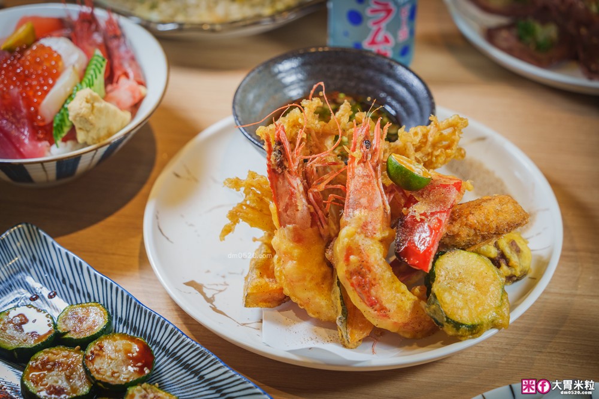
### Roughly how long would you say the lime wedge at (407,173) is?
2.6 centimetres

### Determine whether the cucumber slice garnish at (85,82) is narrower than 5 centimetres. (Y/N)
Y

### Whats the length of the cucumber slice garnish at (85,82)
6.9 centimetres

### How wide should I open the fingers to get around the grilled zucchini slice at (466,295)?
4.8 centimetres

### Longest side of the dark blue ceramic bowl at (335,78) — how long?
13.8 centimetres

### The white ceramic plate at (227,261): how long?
27.4 centimetres

